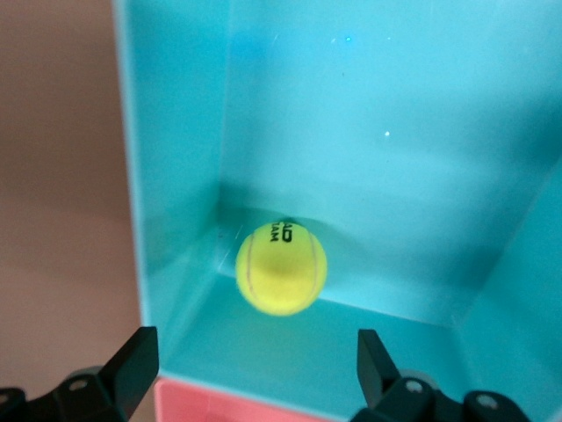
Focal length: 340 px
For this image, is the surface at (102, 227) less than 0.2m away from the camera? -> No.
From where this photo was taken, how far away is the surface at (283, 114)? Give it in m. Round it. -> Approximately 0.23m.
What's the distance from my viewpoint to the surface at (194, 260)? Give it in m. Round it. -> Approximately 0.25m.
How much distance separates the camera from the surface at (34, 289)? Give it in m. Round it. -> Approximately 0.36m.
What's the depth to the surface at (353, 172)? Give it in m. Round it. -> Approximately 0.24m.
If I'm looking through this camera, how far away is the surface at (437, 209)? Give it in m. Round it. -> Approximately 0.24m.
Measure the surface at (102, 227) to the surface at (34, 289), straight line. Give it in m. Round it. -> Approximately 0.14m.
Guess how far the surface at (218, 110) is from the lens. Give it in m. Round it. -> Approximately 0.22m.
